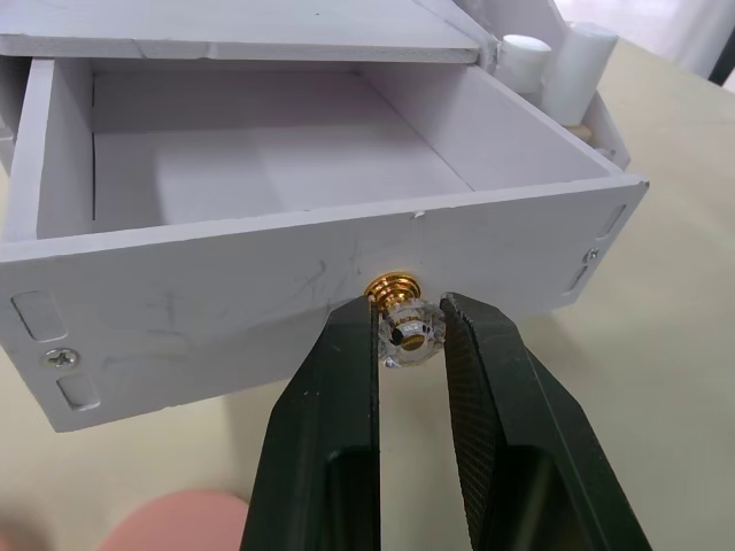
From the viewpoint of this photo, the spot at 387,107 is 21.7 centimetres away.
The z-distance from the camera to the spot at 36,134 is 9.6 centimetres.
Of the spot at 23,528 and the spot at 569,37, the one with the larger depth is the spot at 569,37.
